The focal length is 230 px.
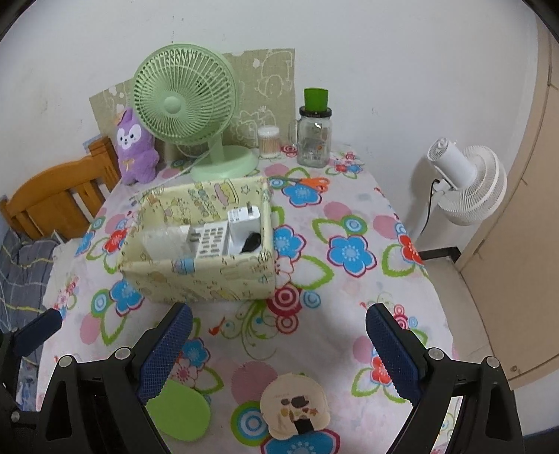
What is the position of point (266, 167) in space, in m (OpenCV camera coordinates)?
(-0.031, -0.145, 0.545)

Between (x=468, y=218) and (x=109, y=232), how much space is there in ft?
3.123

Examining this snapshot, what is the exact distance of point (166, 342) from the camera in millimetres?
78

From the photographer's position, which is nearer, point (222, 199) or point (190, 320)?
point (190, 320)

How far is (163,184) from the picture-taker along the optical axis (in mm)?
529

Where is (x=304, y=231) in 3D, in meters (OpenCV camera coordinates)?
(0.042, 0.007, 0.389)

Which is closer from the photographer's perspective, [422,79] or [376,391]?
[376,391]

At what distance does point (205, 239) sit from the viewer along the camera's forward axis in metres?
0.354

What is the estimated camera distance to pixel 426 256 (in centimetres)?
116.8

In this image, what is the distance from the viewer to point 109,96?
438 millimetres

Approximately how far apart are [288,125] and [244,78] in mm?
183

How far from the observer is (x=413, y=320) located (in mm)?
262

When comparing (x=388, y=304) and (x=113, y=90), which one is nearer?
(x=388, y=304)

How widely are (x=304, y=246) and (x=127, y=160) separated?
1.655 feet

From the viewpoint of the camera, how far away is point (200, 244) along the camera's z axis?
0.344 metres

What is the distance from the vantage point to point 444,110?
54.8 cm

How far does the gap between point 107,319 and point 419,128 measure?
94.4cm
